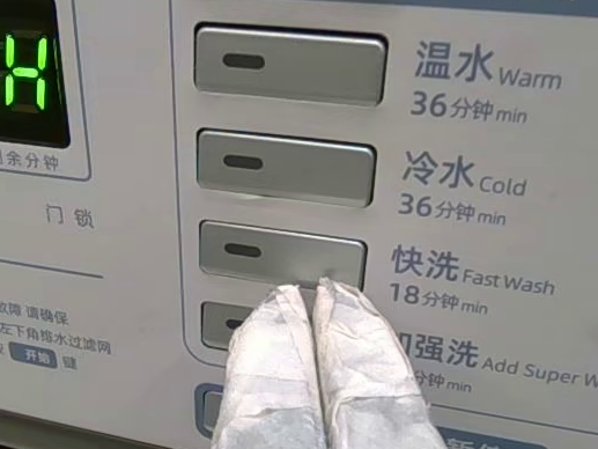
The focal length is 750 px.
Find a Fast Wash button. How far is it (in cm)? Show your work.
Position in the image: (280, 255)
Edge pixels: (199, 246), (365, 268)
Size in pixels = √((365 − 199)² + (268 − 246)²) = 167 px
Real size ≈ 3.4 cm
Depth = focal length × real size ÷ size in pixels = 750 × 3.4 ÷ 167 = 15.3 cm
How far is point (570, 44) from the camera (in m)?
0.125
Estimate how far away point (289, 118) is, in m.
0.138
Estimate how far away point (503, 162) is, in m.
0.134
